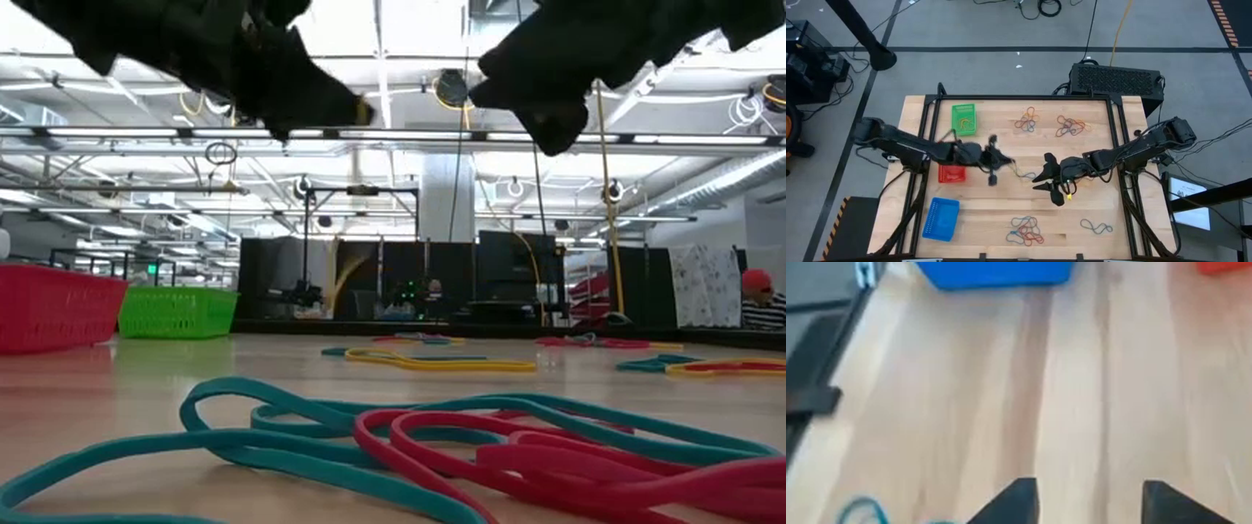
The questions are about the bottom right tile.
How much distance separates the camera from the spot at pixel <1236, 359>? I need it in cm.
33.1 cm
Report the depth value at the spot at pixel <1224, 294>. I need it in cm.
37.6 cm
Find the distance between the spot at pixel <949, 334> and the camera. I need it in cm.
43.2 cm
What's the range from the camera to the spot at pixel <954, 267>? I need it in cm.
44.5 cm
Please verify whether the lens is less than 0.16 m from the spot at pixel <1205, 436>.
Nope
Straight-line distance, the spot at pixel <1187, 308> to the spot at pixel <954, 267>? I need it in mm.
197 mm
